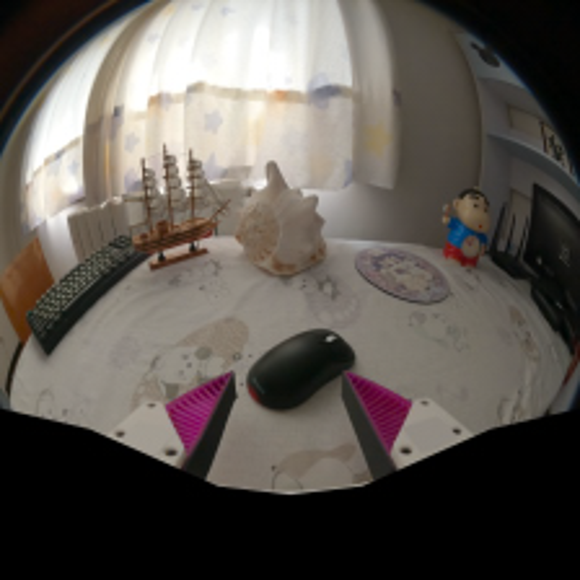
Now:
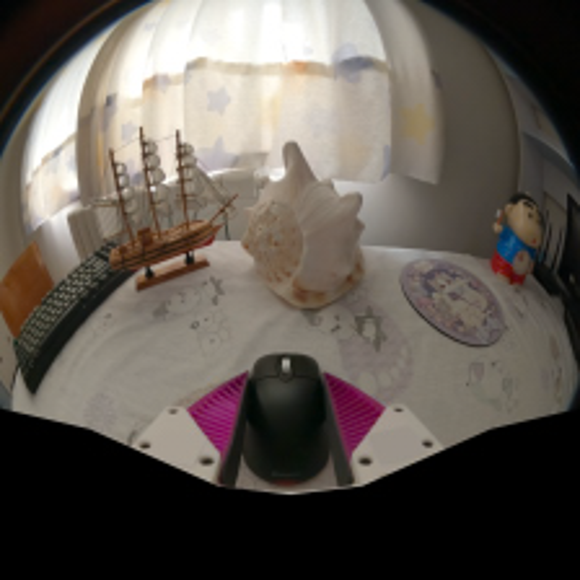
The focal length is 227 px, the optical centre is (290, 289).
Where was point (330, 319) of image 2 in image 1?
[299, 282]
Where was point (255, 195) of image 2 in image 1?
[241, 201]
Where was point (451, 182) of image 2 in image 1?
[409, 187]
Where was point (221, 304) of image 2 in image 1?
[220, 275]
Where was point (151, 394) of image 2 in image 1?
[171, 330]
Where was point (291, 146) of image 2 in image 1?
[271, 164]
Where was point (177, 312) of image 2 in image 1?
[187, 281]
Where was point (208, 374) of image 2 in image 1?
[215, 314]
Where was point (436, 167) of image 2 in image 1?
[392, 174]
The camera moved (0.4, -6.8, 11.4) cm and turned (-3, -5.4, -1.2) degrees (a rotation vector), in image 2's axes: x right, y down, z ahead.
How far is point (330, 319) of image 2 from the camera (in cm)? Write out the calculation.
Match in image 1: (299, 282)
Lens distortion: small
Corrected for the turn = (299, 282) rotated by (3, 5.4, 1.2) degrees = (321, 270)
Disparity in y = 270 - 319 = -49 px
Pixels from centre = 270 - 289 = -19 px
Depth = (focal length * move down - pixels from centre * move ahead) / disparity = (227 * (-6.8) - (-19) * 11.4) / (-49) = (-1543.6 - (-216.6)) / (-49) = -1327 / (-49) = 27.1 cm
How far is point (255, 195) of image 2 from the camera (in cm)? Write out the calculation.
Match in image 1: (241, 201)
Lens distortion: too large to triangulate
Estimated depth: about 52.4 cm
